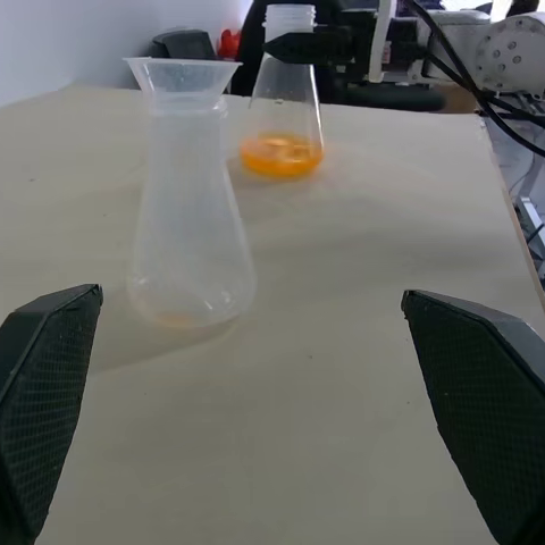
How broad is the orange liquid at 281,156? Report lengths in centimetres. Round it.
4 centimetres
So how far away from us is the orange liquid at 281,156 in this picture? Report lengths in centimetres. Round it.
46 centimetres
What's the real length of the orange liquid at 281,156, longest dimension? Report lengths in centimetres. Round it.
9 centimetres
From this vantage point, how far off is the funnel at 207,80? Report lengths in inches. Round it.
9 inches
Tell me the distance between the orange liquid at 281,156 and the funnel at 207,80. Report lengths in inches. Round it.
10 inches
